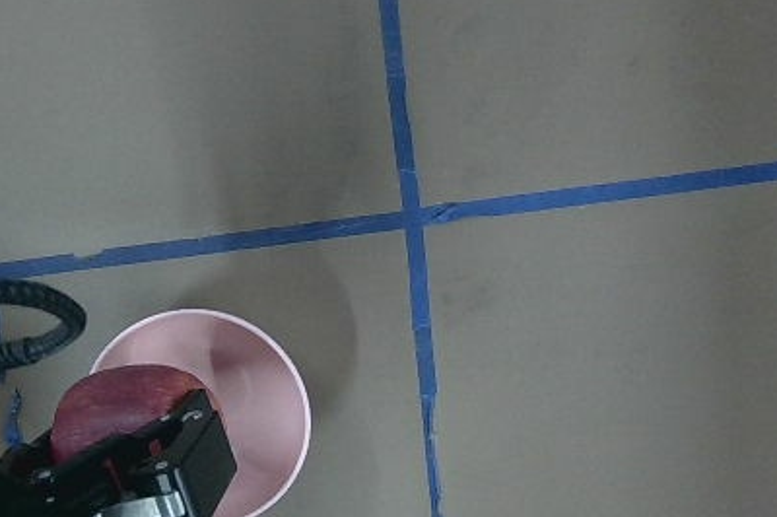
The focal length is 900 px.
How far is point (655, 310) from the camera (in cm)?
49.9
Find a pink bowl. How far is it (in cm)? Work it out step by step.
Position in the image: (257, 387)
Edges: (155, 315), (285, 492)
Span in the image = sqrt((285 - 155)^2 + (492 - 315)^2) = 220 px
Real span: about 11.8 cm
Distance from the camera = focal length * real span / span in the image = 900 * 11.8 / 220 = 48.3 cm
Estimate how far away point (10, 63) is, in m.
0.485
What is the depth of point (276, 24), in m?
0.476
